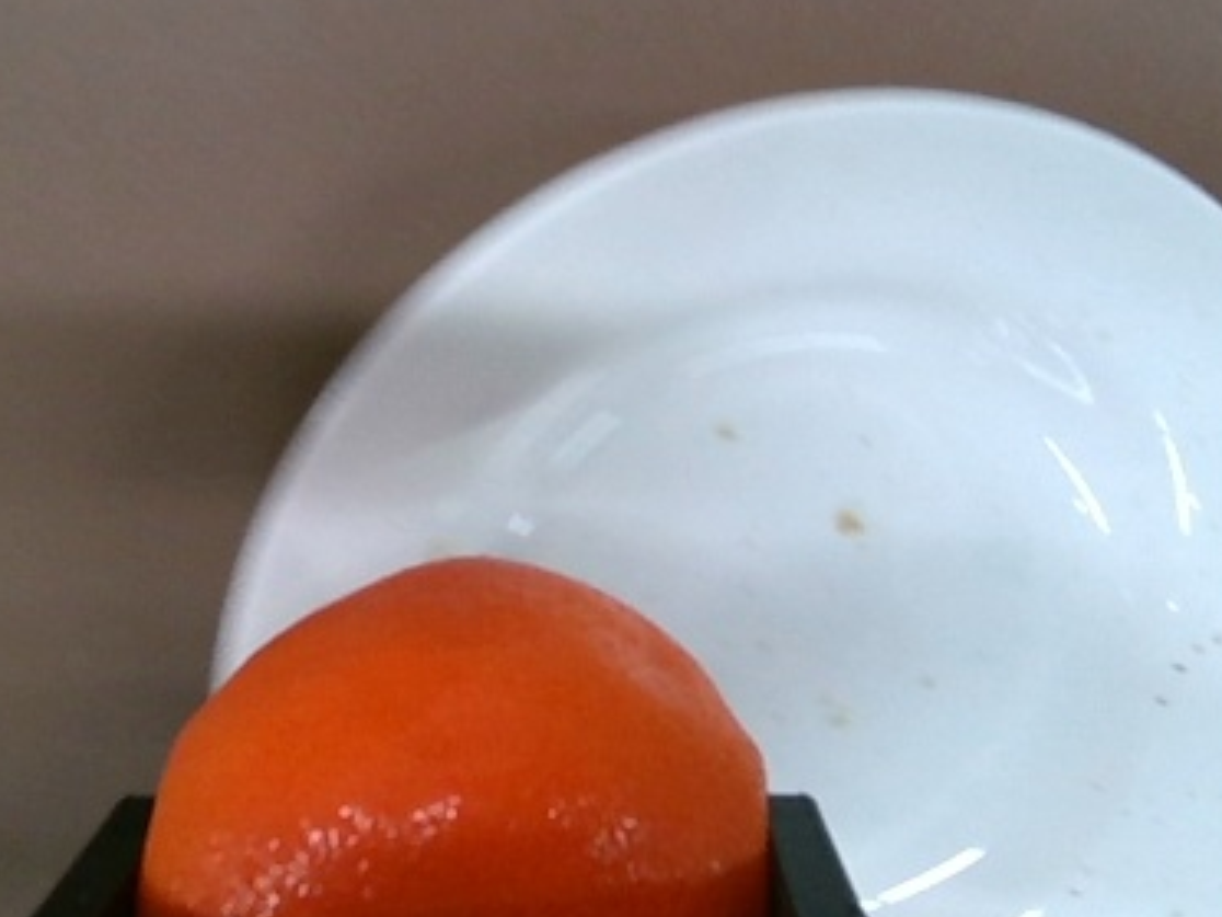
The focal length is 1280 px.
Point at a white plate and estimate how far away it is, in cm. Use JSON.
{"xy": [918, 399], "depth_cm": 25.1}
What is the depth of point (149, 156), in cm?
21.9
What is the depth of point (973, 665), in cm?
27.2
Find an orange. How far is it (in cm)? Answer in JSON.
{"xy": [458, 859], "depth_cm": 12.2}
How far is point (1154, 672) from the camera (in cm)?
27.8
